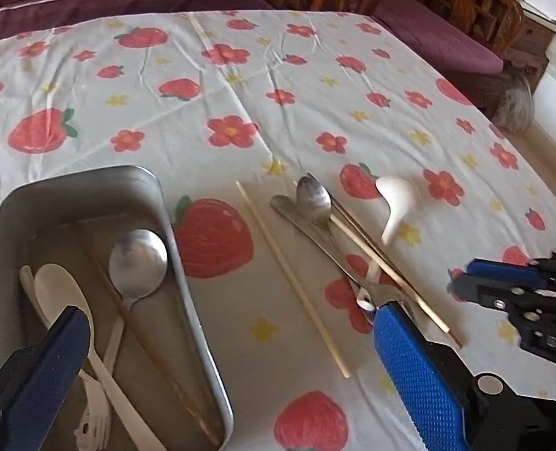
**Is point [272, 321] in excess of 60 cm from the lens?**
Nope

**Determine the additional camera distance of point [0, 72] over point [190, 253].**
11.0 cm

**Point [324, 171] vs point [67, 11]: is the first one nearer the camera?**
Yep

